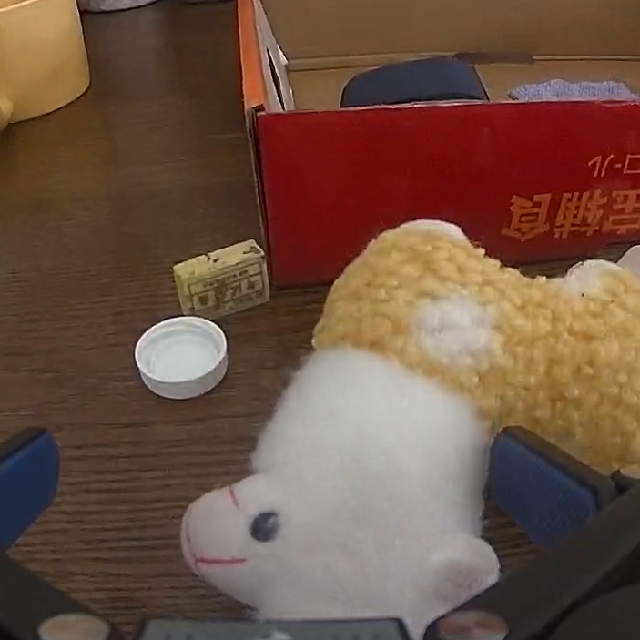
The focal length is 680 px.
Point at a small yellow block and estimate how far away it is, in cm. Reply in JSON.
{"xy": [226, 279], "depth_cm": 23.6}
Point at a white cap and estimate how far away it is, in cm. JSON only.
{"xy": [180, 354], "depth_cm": 21.8}
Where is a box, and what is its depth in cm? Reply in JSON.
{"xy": [540, 181], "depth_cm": 22.7}
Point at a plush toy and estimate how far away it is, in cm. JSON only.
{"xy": [358, 514], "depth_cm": 12.6}
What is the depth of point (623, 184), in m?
0.230
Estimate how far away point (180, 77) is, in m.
0.443
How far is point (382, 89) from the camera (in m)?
0.318
